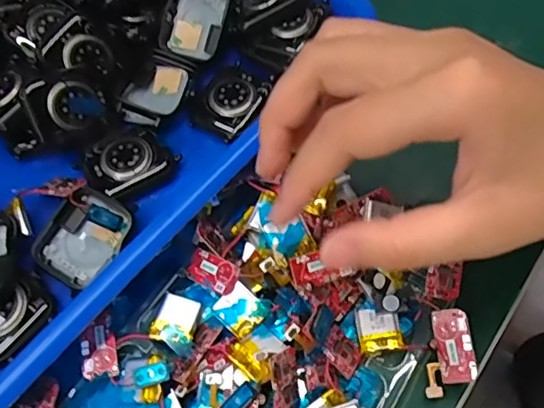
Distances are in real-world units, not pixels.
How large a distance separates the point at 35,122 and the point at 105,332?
0.105m

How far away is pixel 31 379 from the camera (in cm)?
21.2

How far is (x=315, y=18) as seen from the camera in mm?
296

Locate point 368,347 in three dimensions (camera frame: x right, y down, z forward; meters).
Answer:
(0.041, 0.061, 0.232)

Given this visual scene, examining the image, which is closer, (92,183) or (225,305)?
(225,305)

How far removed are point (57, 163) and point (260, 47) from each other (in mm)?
121

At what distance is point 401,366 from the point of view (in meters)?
0.229

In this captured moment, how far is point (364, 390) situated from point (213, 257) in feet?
0.287

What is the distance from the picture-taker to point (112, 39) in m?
0.287

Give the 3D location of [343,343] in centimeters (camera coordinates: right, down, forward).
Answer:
(3.0, 5.9, 23.1)

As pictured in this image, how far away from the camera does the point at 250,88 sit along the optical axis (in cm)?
28.3

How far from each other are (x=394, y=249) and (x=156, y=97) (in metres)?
0.168

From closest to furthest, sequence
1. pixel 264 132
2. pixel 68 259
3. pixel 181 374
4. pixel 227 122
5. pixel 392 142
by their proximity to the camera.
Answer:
pixel 392 142 < pixel 264 132 < pixel 181 374 < pixel 68 259 < pixel 227 122

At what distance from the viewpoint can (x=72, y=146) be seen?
265 mm

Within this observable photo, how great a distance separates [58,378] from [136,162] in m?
0.102

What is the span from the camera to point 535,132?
16.9cm

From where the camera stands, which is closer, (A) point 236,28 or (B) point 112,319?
(B) point 112,319

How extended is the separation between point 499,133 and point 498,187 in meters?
0.019

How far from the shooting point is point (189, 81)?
29.6 cm

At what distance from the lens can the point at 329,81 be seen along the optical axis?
189mm

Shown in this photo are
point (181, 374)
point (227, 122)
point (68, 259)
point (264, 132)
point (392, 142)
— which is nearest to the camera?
point (392, 142)

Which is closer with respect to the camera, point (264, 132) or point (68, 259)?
point (264, 132)

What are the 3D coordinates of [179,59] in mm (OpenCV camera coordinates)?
(-52, -80, 301)
